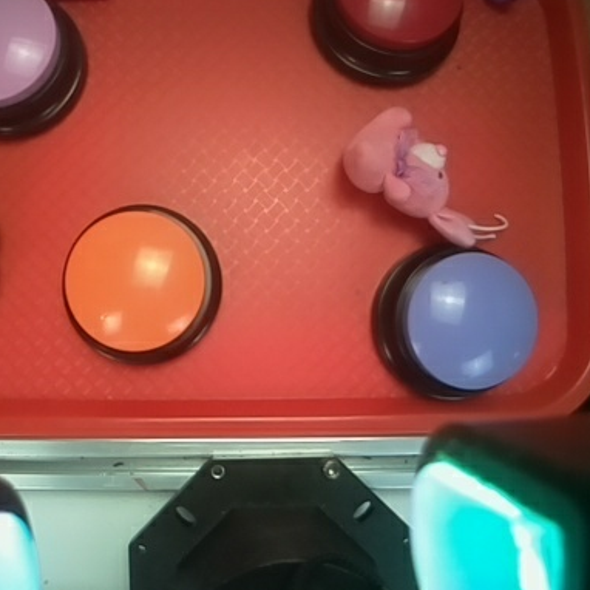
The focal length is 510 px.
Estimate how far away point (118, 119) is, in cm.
28.4
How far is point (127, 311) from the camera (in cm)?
25.0
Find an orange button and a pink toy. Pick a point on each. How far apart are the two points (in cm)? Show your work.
Orange button: at (142, 274), depth ~ 25.0 cm
Pink toy: at (386, 158), depth ~ 25.6 cm
Offset in the image plane ~ 13.6 cm
Depth offset = 25.6 - 25.0 = 0.6 cm
Total distance = sqrt(offset in the image plane**2 + depth offset**2) = sqrt(13.6**2 + 0.6**2) = 13.6 cm
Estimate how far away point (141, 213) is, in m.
0.253
